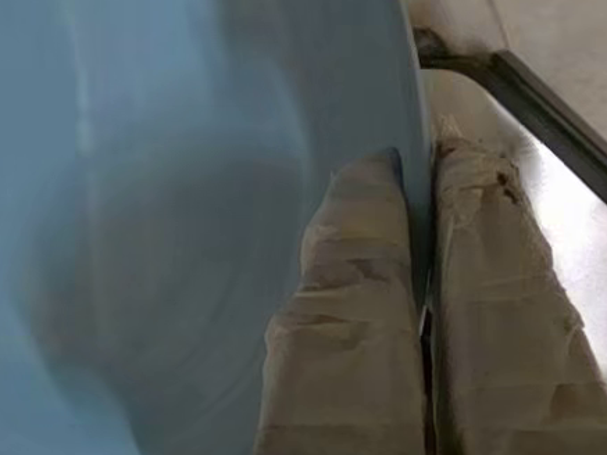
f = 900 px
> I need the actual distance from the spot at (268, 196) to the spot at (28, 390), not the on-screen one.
About 0.078 m, straight-line.
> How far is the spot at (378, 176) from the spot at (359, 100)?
~0.027 m
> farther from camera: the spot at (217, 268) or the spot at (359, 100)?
Farther: the spot at (217, 268)
